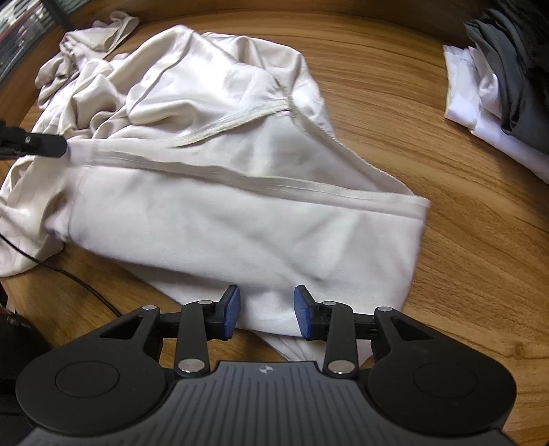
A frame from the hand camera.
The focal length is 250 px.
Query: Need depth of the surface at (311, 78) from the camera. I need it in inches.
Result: 8.9 in
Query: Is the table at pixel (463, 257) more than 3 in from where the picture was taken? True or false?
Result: True
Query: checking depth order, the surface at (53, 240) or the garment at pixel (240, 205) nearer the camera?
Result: The garment at pixel (240, 205)
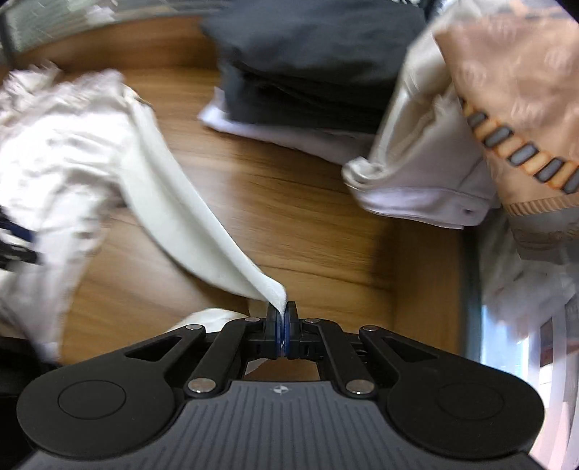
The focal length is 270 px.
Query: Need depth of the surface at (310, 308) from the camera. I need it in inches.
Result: 11.5 in
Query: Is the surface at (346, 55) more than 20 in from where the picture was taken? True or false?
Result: False
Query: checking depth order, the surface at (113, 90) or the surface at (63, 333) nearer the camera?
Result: The surface at (63, 333)
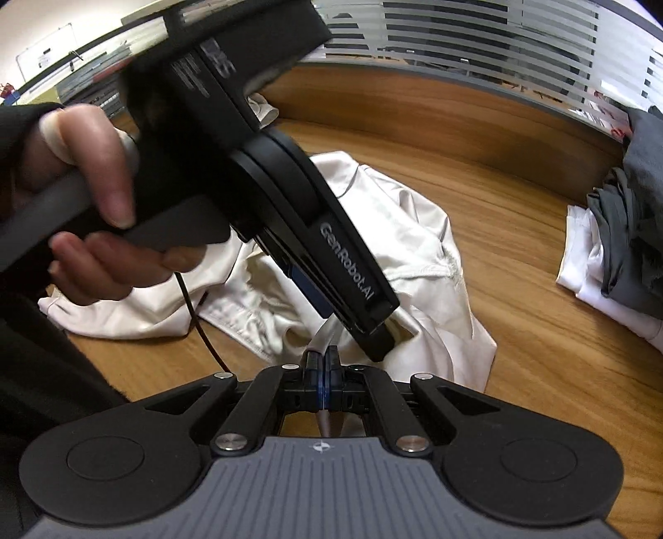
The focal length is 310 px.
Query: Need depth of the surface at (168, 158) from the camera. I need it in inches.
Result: 4.3 in
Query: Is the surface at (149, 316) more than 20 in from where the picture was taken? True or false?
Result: False
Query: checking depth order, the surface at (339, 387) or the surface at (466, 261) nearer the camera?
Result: The surface at (339, 387)
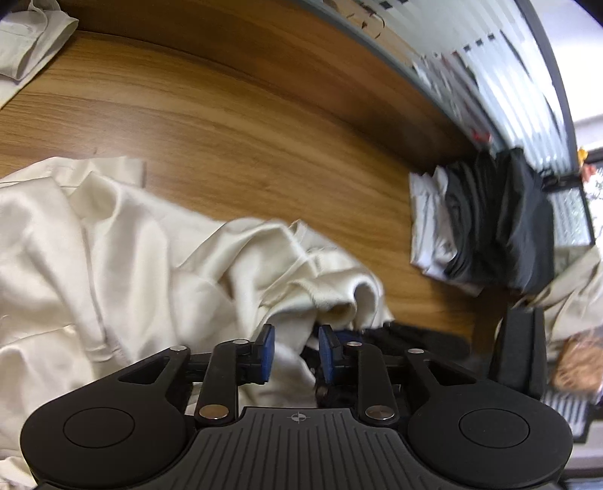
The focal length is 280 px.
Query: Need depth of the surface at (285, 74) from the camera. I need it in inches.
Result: 12.5 in
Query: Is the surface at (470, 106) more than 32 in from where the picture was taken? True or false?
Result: False
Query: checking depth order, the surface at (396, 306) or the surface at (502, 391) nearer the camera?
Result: The surface at (502, 391)
